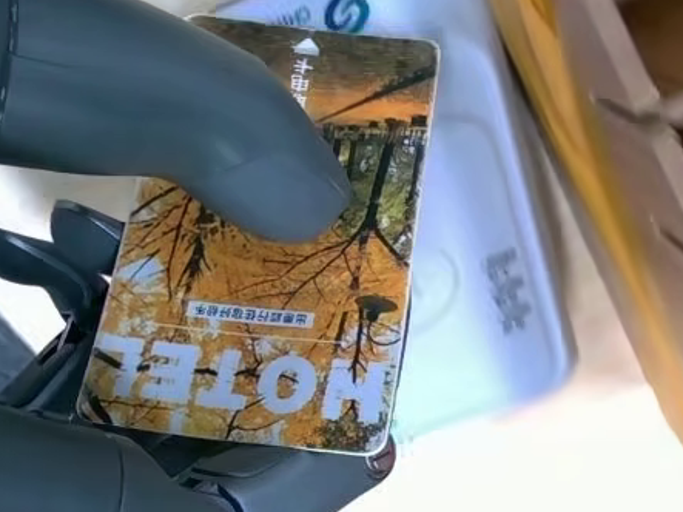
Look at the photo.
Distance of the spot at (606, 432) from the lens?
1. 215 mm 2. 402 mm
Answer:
1
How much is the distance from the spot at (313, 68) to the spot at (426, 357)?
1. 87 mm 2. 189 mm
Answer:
1
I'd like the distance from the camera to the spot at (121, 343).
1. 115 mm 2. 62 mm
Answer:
1
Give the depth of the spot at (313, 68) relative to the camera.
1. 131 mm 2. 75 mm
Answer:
1
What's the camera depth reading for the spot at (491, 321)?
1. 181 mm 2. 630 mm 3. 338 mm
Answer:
1
